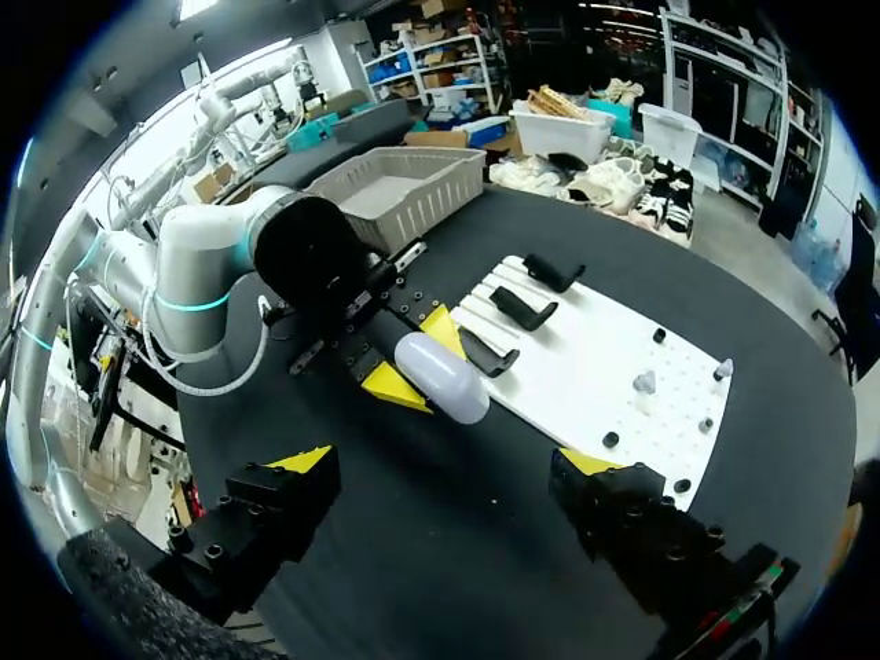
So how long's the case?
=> roughly 55 millimeters
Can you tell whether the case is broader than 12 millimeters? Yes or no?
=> yes
